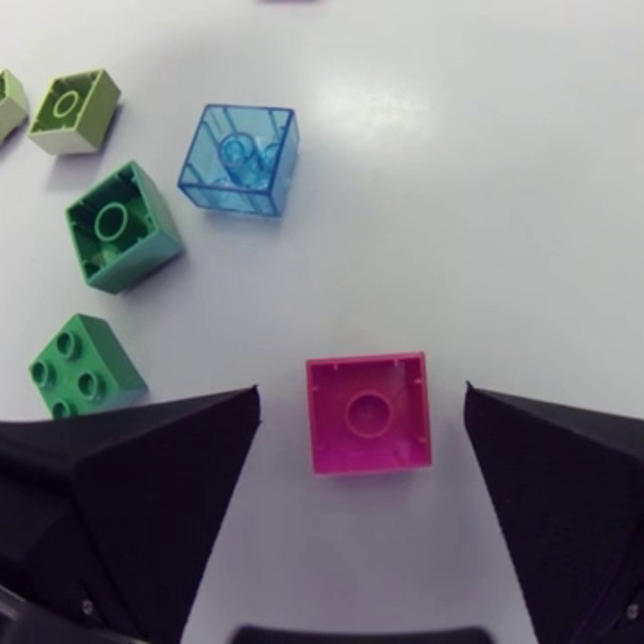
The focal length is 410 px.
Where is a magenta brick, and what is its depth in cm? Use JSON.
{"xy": [369, 430], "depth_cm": 10.5}
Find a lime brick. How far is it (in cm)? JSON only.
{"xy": [74, 108], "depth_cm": 12.3}
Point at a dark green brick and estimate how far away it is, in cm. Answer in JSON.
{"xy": [122, 226], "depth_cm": 11.3}
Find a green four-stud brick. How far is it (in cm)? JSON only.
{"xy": [88, 365], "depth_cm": 10.7}
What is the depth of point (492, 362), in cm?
12.9
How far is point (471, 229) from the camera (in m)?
0.137
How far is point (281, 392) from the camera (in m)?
0.125
